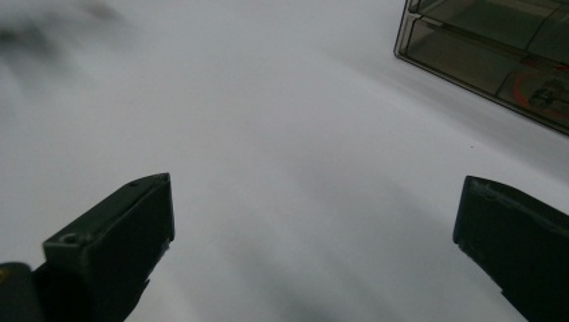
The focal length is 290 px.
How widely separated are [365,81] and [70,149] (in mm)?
219

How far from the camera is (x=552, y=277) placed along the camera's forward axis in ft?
0.203

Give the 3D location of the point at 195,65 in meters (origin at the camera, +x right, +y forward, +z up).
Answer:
(-0.078, 0.255, 0.084)

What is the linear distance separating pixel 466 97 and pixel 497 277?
0.164 metres

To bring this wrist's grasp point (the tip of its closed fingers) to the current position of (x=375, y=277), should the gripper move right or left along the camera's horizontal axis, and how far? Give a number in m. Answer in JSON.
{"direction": "right", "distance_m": 0.033}

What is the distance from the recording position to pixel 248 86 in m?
0.229

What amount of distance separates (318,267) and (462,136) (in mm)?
123

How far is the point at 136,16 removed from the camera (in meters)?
0.326

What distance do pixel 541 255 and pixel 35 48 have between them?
415 mm

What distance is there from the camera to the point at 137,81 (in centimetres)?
24.7

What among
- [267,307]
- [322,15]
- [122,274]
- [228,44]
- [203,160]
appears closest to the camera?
[122,274]

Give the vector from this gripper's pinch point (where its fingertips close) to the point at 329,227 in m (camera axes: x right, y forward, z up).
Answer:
(0.015, 0.038, -0.028)

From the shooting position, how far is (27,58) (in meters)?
0.289

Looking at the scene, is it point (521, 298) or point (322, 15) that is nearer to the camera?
point (521, 298)

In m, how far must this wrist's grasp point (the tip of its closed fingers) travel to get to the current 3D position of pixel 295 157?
0.069

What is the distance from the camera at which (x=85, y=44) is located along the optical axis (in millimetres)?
296

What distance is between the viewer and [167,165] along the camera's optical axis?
0.611ft

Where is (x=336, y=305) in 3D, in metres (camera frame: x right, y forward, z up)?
(0.023, 0.128, -0.063)

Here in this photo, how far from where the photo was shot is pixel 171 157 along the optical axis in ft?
0.624

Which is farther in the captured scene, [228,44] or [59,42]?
[59,42]

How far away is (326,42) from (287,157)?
134 mm

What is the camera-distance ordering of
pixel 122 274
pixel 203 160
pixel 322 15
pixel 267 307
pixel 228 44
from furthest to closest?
pixel 322 15 → pixel 228 44 → pixel 203 160 → pixel 267 307 → pixel 122 274

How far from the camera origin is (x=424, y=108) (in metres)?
0.199

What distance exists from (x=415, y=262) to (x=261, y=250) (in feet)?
0.242

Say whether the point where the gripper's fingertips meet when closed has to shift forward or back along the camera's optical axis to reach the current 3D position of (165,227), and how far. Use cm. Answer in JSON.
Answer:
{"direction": "back", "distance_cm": 3.0}

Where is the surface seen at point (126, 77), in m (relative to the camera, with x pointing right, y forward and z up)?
(-0.137, 0.253, 0.073)
